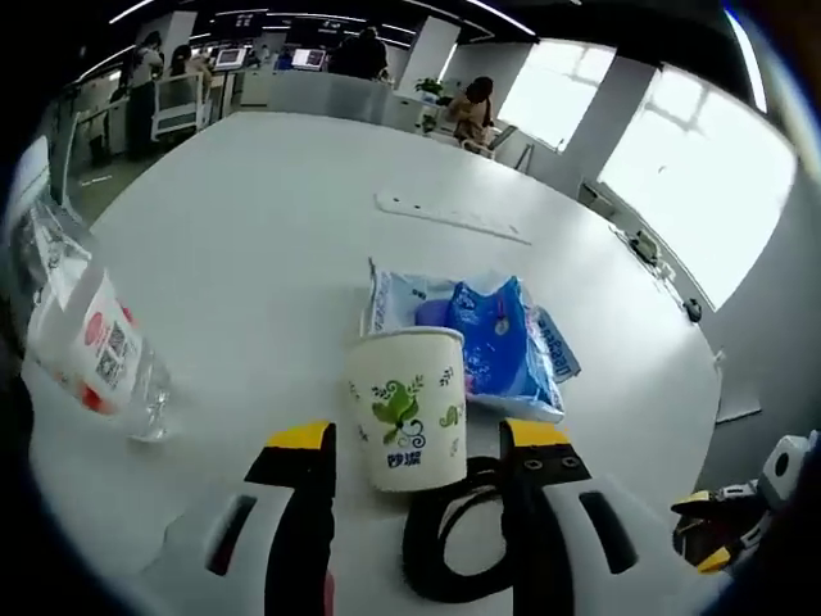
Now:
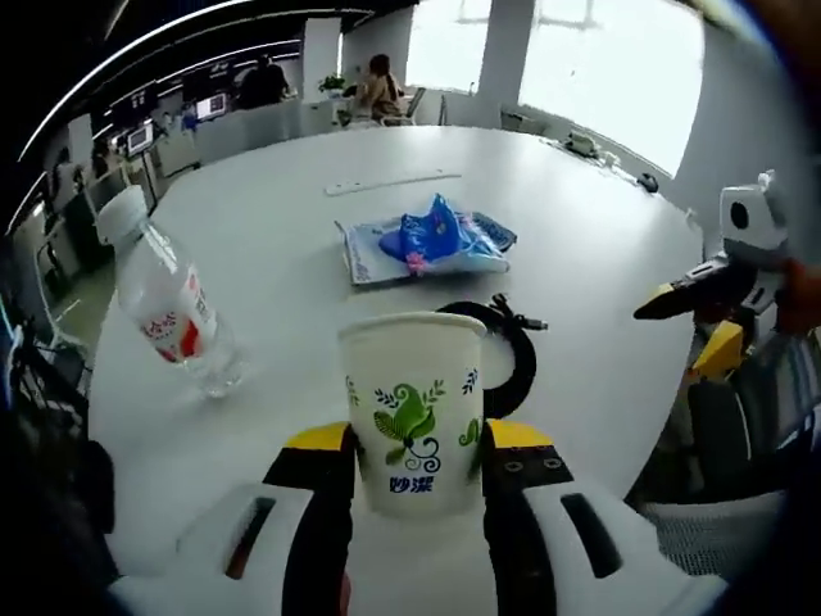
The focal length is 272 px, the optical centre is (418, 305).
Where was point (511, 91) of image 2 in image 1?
[595, 164]
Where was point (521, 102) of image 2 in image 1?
[601, 178]
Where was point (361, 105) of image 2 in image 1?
[448, 118]
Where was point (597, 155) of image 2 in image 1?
[655, 263]
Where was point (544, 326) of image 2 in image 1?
hidden
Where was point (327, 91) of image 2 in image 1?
[422, 92]
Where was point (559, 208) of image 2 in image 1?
[618, 325]
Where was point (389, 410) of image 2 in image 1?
moved
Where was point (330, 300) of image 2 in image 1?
[320, 376]
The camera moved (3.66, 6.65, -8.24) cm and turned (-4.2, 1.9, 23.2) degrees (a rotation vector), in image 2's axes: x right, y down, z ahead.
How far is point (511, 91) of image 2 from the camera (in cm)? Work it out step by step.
In image 1: (595, 164)
Lens distortion: too large to triangulate
Depth ≈ 210.6 cm
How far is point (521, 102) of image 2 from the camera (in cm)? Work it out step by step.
In image 1: (601, 178)
Lens distortion: too large to triangulate
Depth ≈ 210.5 cm
